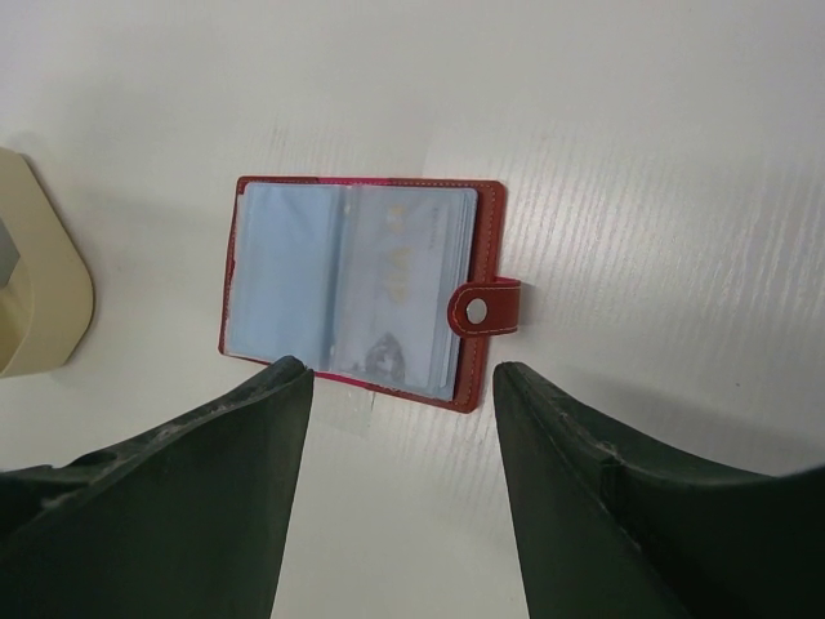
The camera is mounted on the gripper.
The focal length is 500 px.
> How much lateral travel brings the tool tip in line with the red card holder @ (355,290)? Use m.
left: 0.030
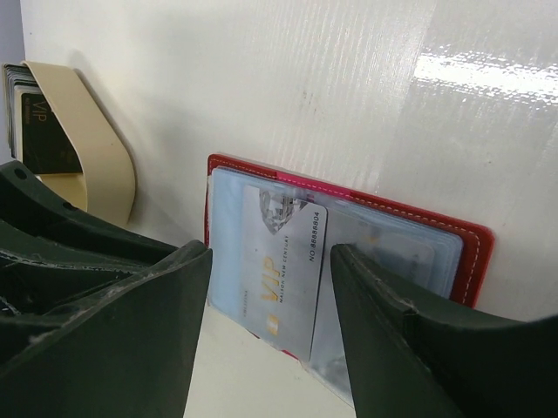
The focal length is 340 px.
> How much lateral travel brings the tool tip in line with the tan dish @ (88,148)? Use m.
left: 0.144
